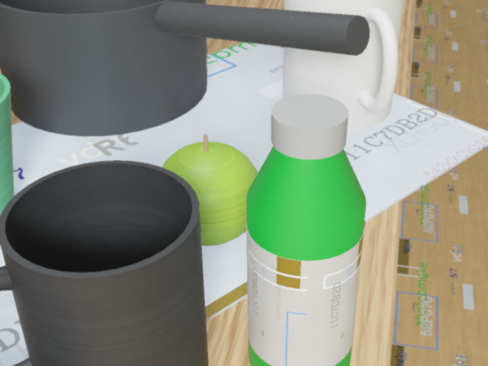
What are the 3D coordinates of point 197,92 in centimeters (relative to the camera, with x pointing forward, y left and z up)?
(56.9, 3.7, 7.2)

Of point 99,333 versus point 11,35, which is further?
point 11,35

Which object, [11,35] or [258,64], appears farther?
[258,64]

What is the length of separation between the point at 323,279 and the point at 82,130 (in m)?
0.29

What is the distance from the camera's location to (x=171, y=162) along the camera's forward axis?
402 millimetres

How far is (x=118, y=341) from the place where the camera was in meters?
0.28

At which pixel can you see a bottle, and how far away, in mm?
(304, 239), 282 mm

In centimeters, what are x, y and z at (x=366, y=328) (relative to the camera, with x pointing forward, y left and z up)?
(36.7, -6.3, -7.5)

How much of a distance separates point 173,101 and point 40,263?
0.24 m

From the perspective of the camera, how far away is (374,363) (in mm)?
347

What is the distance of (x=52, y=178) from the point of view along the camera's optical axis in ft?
1.04

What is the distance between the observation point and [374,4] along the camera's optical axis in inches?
19.10

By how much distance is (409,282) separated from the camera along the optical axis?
1.78 meters

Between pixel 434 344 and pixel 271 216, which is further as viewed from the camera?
pixel 434 344

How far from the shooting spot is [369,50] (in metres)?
0.50

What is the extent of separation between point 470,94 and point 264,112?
2.26m

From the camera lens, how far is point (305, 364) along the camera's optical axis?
0.32 meters

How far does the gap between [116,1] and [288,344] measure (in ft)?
1.40
